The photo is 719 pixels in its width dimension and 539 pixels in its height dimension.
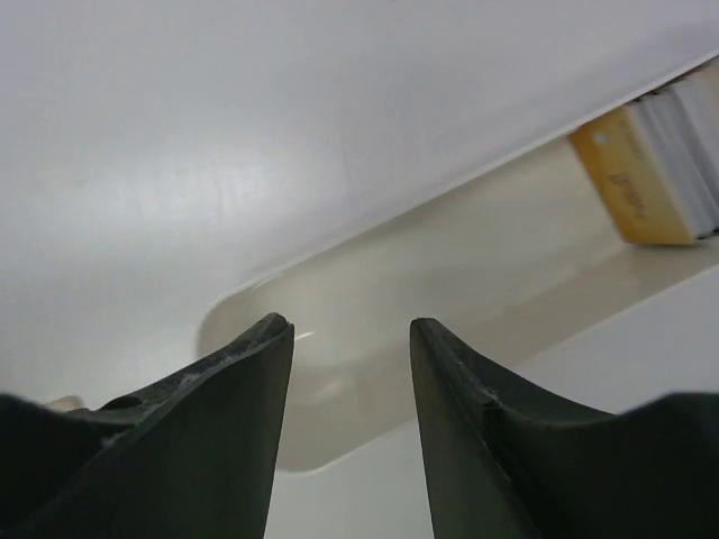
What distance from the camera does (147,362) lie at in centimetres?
29.1

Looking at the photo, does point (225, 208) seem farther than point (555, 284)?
No

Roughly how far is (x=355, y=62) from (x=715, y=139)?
8.67 inches

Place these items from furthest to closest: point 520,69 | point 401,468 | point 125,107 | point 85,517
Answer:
point 401,468 → point 520,69 → point 125,107 → point 85,517

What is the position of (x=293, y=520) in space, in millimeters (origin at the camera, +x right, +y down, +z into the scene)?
(-45, 183, 318)

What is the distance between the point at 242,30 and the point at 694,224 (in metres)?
0.297

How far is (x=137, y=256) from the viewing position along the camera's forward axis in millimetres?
282

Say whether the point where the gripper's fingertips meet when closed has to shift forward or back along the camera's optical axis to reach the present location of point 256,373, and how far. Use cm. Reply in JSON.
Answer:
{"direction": "back", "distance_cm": 5.1}

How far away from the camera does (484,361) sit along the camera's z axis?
0.322 ft

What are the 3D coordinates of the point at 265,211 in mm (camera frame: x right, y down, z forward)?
(-59, -37, 285)

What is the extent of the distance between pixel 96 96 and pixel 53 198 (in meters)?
0.069

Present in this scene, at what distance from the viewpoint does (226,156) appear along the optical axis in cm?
27.9

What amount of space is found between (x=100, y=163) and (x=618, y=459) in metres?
0.309

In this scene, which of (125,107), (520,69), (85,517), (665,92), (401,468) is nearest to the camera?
(85,517)

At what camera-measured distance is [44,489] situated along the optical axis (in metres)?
0.037

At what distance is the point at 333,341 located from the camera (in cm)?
30.1

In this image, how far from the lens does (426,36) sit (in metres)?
0.282

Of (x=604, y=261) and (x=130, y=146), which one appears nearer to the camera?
(x=130, y=146)

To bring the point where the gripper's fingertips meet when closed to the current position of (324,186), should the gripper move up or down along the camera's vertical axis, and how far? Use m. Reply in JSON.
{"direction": "up", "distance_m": 0.072}

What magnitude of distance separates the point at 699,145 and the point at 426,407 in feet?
0.827

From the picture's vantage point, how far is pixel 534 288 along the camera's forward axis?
31.0 cm

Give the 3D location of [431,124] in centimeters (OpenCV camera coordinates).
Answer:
(5.0, -9.5, 28.9)

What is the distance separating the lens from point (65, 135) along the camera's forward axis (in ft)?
0.884

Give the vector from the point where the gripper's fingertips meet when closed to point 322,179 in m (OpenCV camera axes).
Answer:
(-0.019, -0.077, 0.137)

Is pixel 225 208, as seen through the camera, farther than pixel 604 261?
No

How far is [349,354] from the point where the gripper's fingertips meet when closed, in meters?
0.159

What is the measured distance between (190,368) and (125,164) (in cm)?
22.9
